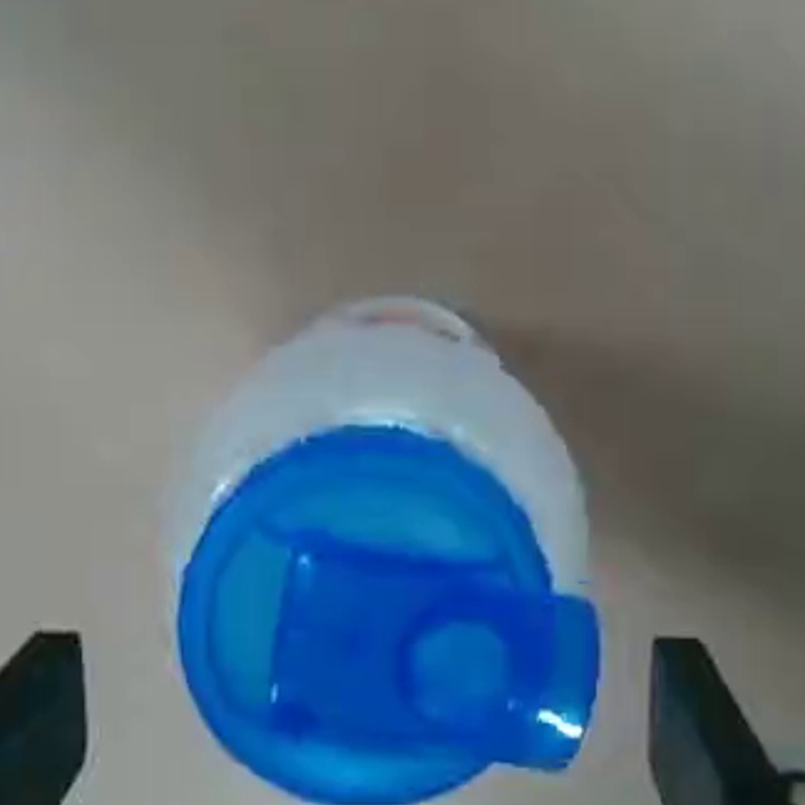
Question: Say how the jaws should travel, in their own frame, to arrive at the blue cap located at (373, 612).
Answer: Right: 1 mm, up: 11 mm, back: 9 mm.

